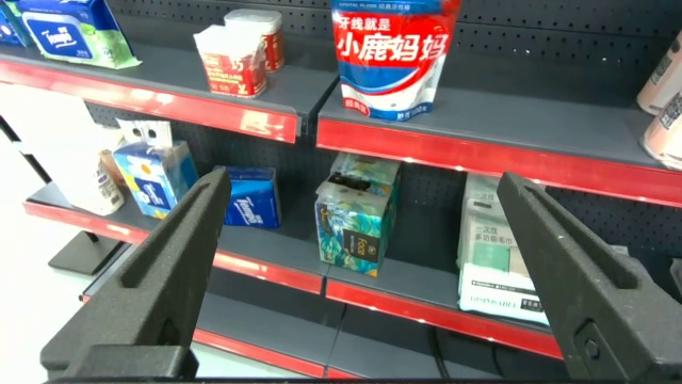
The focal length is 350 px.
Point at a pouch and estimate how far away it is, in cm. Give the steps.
Location: (389, 53)
Endpoints: (338, 60), (444, 60)
Size in the image = 444 - 338 = 106 px
True size ~ 13.3 cm
Distance = focal length * true size / size in the image = 350 * 13.3 / 106 = 43.9 cm
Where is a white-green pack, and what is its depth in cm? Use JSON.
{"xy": [501, 256], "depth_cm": 68.3}
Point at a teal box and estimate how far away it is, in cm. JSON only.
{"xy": [357, 213], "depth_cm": 62.0}
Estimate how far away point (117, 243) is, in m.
1.317
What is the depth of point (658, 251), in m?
0.796
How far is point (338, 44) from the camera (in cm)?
43.0
